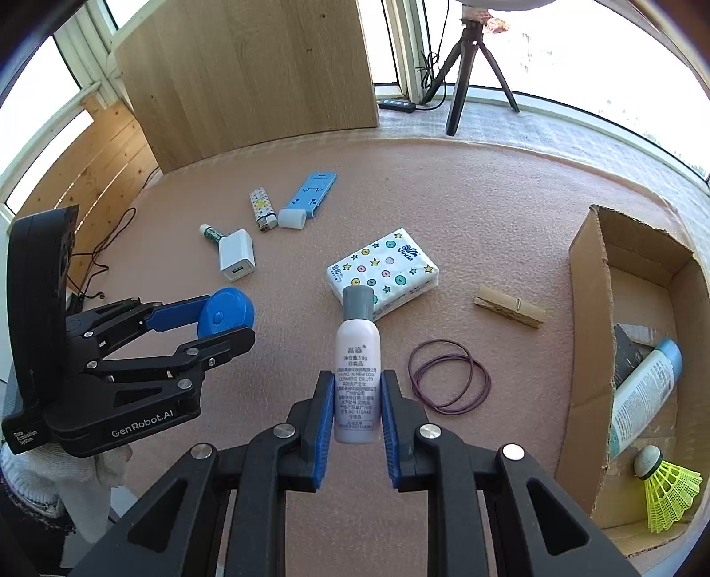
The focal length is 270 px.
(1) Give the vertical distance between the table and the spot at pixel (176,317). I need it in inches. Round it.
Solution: 3 in
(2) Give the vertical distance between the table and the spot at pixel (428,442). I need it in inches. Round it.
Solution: 4 in
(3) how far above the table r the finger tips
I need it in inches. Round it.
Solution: 3 in
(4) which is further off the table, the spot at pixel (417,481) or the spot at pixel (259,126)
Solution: the spot at pixel (417,481)
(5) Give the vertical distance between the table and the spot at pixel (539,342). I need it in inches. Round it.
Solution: 0 in
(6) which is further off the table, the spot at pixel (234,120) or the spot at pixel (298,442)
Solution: the spot at pixel (298,442)
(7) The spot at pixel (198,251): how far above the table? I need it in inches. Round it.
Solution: 0 in
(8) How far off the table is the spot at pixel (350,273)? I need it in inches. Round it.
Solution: 1 in
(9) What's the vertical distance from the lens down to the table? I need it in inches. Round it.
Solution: 8 in
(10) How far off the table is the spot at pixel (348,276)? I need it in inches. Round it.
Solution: 1 in
